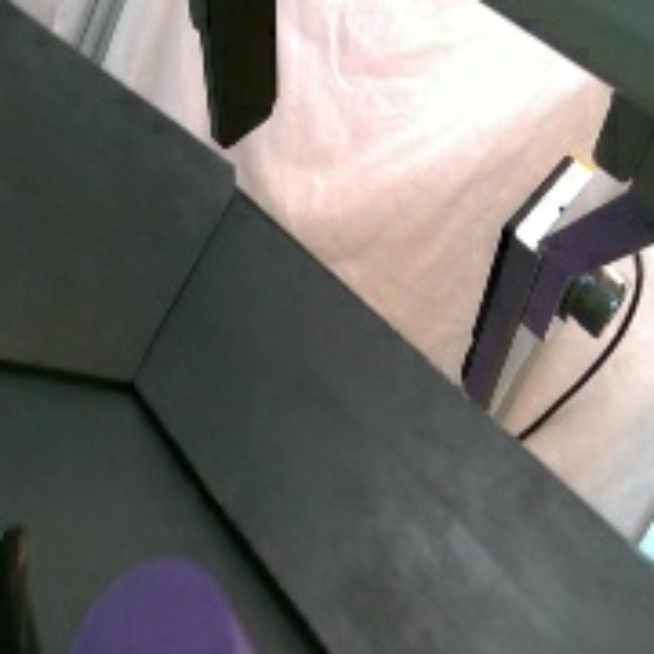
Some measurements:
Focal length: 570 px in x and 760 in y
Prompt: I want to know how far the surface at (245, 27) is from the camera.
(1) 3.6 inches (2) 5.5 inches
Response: (2) 5.5 inches

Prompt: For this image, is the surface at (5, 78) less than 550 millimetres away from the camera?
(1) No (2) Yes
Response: (2) Yes

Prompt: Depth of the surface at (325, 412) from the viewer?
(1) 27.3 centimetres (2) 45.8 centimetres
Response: (2) 45.8 centimetres

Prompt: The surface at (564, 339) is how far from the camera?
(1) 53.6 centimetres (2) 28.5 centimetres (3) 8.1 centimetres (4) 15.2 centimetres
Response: (1) 53.6 centimetres

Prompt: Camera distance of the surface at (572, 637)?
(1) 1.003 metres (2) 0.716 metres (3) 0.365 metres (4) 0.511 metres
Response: (3) 0.365 metres

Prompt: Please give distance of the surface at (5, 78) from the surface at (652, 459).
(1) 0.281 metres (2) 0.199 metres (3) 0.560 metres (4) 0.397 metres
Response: (3) 0.560 metres

